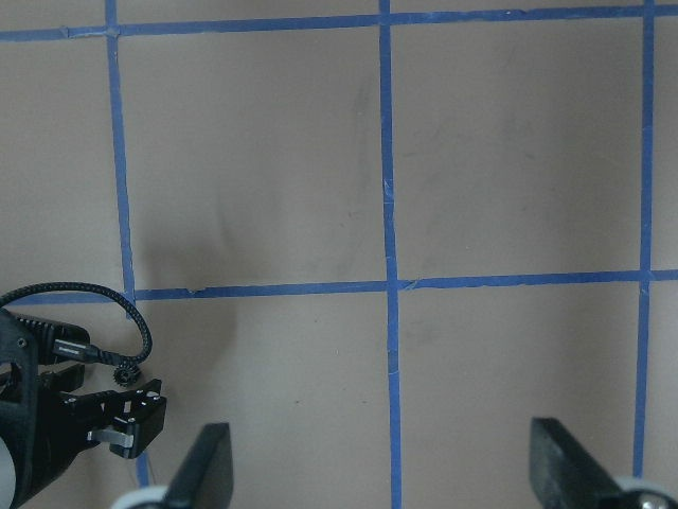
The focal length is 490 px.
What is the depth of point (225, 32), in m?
0.438
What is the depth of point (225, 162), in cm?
45.0
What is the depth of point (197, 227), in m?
0.456
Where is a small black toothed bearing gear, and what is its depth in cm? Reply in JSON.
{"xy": [125, 375], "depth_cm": 46.5}
